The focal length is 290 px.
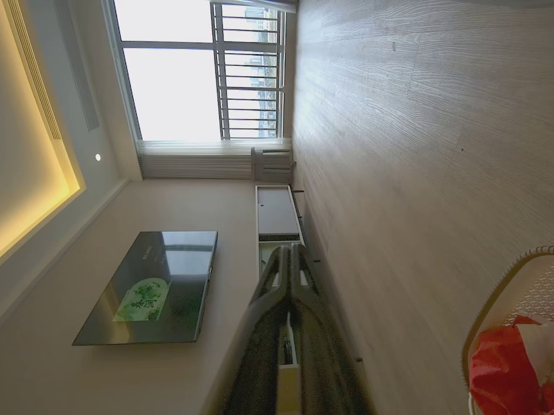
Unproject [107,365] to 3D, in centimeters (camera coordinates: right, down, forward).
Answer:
(-102.8, 96.5, 174.8)

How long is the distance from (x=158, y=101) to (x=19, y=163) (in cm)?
186.3

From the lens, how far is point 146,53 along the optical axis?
12.037 feet

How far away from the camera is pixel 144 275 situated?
2.268 metres

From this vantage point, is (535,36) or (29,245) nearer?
(535,36)

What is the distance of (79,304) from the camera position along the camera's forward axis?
7.130 feet

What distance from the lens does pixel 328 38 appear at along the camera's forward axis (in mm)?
1808

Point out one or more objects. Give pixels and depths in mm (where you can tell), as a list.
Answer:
- low cabinet (274, 214): 2366 mm
- television (150, 288): 2157 mm
- basket (496, 312)

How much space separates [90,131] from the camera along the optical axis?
3410mm

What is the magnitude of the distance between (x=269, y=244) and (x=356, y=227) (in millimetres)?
784

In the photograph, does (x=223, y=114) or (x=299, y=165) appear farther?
(x=223, y=114)

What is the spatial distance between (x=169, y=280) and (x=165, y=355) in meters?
0.580

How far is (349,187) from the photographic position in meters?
1.526

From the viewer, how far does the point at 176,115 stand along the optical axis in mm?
4004

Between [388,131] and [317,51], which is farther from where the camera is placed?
[317,51]

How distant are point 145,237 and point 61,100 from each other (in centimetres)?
171.0

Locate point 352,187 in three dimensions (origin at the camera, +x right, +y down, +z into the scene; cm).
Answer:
(39.2, -10.5, 146.6)

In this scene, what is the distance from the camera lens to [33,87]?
2.665 metres
